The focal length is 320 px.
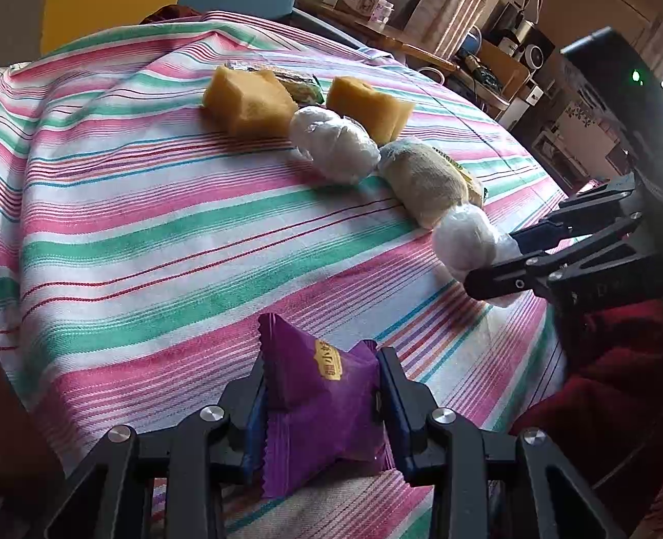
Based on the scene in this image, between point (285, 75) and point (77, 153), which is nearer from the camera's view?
point (77, 153)

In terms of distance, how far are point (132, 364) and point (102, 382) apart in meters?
0.014

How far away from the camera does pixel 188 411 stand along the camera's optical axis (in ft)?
0.315

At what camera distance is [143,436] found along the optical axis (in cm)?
6.5

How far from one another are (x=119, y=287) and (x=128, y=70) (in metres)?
0.260

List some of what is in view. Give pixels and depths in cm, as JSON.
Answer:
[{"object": "purple packet", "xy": [319, 406], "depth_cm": 8.8}]

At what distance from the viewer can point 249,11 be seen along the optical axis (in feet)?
2.190

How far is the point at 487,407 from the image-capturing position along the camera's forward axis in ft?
0.476

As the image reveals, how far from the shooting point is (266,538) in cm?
7.7

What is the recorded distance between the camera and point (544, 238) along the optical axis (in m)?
0.177

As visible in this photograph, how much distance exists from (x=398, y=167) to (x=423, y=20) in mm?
1560

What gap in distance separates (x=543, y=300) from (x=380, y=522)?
0.753ft

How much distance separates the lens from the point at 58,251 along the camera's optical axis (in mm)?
99

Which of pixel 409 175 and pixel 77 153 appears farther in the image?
pixel 409 175

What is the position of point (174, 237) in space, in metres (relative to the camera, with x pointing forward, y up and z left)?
(0.139, 0.016, 0.076)

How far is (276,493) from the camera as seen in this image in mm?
82

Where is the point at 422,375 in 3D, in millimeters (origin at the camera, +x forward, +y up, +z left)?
(145, -52, -45)

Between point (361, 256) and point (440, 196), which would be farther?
point (440, 196)
